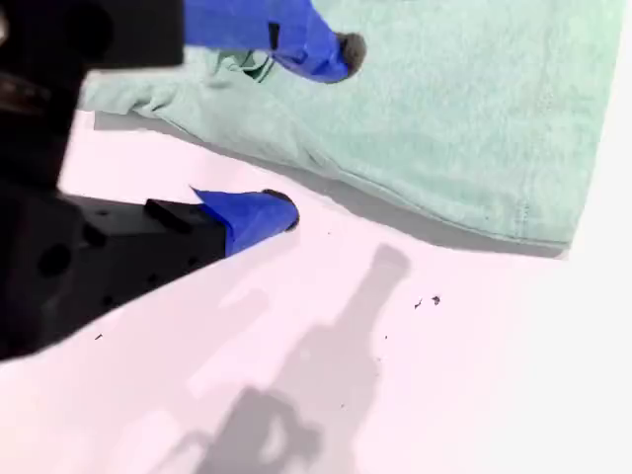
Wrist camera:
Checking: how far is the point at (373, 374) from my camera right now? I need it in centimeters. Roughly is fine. 15 centimeters
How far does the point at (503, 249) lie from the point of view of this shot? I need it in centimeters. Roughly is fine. 15 centimeters
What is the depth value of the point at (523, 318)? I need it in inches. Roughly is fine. 5 inches
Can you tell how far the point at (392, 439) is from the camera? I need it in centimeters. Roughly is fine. 14 centimeters
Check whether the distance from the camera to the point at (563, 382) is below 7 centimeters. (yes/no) no
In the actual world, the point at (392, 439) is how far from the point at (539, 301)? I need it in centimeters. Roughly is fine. 7 centimeters
